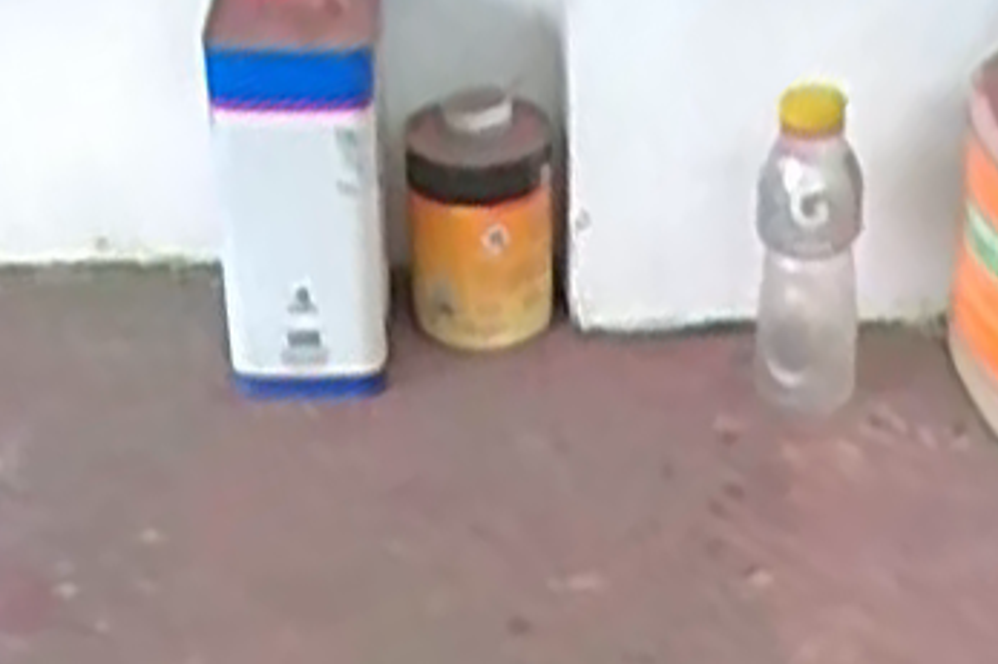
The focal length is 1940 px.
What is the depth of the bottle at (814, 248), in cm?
122.6
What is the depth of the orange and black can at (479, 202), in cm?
132.1
